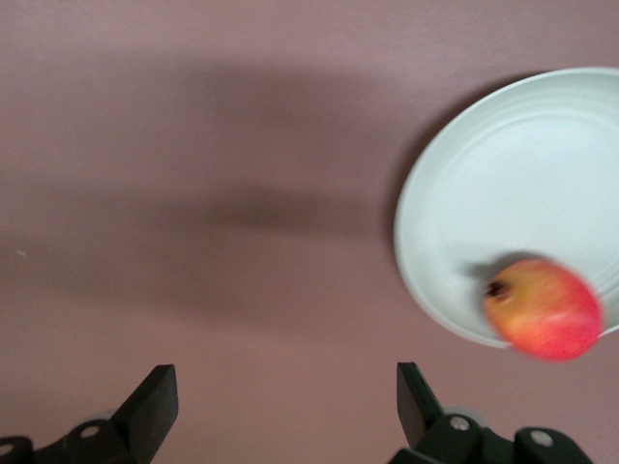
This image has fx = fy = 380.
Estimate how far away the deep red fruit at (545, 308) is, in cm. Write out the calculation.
True span ≈ 7.1 cm
Edge pixels: (516, 348), (573, 271)
Apparent span = √((573 - 516)² + (348 - 271)²) = 96 px
Depth = focal length · true span / apparent span = 380 · 7.1 / 96 = 28.1 cm
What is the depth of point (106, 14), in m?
0.29
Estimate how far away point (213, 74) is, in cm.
29.8
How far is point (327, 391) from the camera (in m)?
0.41
